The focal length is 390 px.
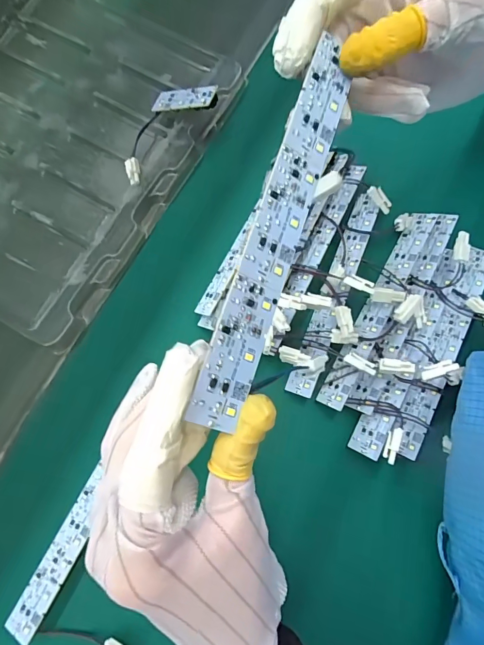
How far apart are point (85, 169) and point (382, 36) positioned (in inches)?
11.12

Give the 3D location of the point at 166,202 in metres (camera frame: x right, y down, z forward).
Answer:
(-0.070, -0.111, 0.358)

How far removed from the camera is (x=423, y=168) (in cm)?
40.6

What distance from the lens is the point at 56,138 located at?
0.374 meters

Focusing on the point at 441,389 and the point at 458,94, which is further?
the point at 441,389

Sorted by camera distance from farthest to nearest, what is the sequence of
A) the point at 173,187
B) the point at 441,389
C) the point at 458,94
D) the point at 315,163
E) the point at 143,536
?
the point at 173,187, the point at 441,389, the point at 458,94, the point at 315,163, the point at 143,536

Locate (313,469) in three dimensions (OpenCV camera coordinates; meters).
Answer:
(0.059, 0.122, 0.323)

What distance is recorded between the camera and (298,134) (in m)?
0.180

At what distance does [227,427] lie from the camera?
6.23 inches

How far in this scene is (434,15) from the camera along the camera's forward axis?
18.1 cm

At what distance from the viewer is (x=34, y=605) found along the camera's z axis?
279mm

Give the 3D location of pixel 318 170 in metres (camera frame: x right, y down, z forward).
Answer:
(0.036, -0.072, 0.184)

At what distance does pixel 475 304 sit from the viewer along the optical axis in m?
0.323

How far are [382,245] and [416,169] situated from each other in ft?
0.426

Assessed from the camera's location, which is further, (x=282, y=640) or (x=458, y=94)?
(x=458, y=94)

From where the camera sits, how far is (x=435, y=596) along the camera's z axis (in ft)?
0.940

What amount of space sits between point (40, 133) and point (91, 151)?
0.058m

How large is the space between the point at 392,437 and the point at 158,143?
0.329m

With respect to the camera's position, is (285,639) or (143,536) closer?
(143,536)

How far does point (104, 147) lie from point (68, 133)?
3.7cm

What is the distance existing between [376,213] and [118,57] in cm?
29.8

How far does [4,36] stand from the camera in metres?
0.402

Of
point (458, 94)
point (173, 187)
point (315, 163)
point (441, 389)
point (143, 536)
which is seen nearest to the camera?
point (143, 536)
